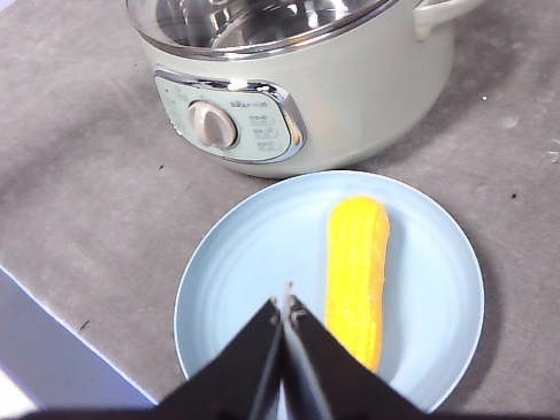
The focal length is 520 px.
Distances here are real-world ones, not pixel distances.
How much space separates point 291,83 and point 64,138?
312mm

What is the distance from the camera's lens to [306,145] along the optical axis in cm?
36.9

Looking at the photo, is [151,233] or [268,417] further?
[151,233]

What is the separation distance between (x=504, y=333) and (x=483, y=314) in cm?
1.6

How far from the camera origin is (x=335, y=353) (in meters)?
0.098

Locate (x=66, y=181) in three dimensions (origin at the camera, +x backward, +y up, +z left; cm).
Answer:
(-49.9, 2.7, 20.4)

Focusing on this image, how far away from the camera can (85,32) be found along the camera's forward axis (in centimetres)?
66.6

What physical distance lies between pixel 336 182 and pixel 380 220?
0.057 metres

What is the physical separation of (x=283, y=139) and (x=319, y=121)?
0.027m

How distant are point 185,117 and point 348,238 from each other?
14.8 centimetres

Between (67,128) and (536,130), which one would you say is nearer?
(536,130)

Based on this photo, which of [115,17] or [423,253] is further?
[115,17]

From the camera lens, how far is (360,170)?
415 millimetres

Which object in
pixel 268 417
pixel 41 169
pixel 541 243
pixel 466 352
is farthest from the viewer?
pixel 41 169

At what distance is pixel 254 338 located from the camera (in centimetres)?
10.4

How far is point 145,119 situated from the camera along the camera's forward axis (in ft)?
1.728

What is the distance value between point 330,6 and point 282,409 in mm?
379

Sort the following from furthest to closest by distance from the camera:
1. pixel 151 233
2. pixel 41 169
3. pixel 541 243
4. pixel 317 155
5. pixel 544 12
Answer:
1. pixel 41 169
2. pixel 544 12
3. pixel 151 233
4. pixel 317 155
5. pixel 541 243

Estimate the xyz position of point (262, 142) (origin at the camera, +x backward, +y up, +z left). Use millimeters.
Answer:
(-362, 48, 12)

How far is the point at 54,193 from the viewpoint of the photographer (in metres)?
0.491

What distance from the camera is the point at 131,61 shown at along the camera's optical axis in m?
0.598

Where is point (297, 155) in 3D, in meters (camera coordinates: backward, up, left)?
(-0.377, 0.039, -0.013)

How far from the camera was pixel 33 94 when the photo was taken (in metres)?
0.606
